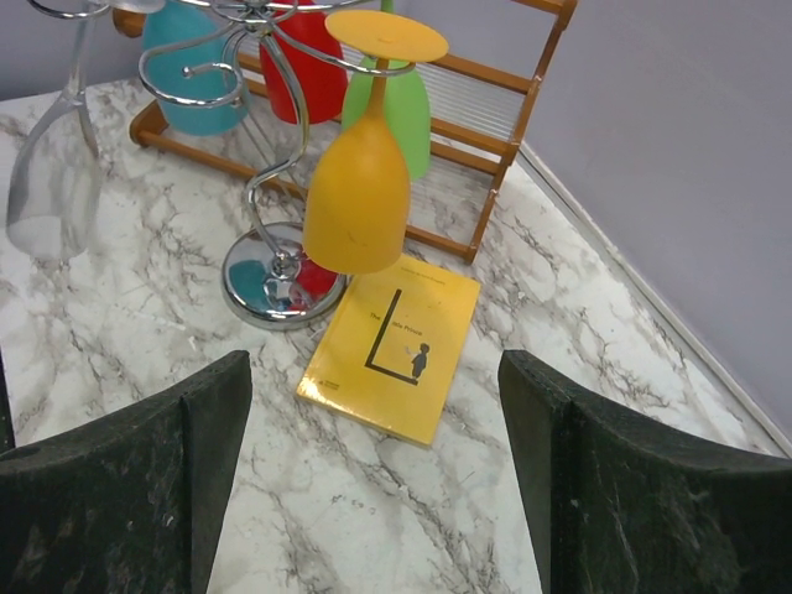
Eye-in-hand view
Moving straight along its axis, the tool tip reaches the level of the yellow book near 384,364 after 202 millimetres.
